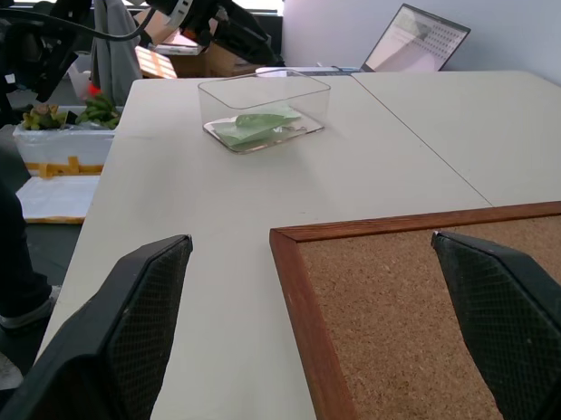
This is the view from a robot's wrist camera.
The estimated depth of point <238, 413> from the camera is 18.9 centimetres.
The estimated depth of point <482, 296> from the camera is 8.0 centimetres.
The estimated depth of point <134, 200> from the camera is 34.5 centimetres.
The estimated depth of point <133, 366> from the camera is 6.4 centimetres.
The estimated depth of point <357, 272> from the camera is 25.8 centimetres.
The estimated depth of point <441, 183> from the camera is 39.1 centimetres.
